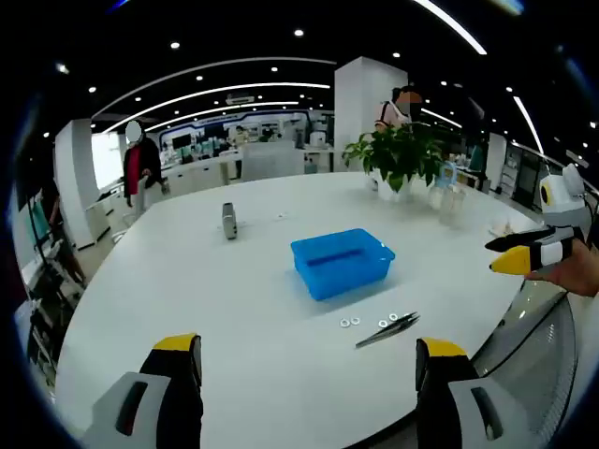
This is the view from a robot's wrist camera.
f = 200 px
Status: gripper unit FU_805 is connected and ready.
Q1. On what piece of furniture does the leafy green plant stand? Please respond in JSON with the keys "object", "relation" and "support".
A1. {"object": "leafy green plant", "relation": "on", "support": "white table"}

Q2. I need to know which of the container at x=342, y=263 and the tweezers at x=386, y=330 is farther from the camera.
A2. The container.

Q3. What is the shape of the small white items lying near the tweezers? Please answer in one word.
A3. Round

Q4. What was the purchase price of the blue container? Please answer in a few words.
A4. The photo cannot show that.

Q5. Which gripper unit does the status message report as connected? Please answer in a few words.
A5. Gripper unit FU_805.

